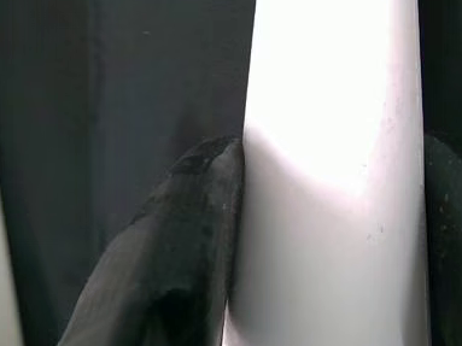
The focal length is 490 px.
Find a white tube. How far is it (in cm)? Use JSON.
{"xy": [326, 328], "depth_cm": 7.5}
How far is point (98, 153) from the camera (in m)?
0.162
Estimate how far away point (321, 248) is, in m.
0.078
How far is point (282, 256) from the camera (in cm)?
8.1
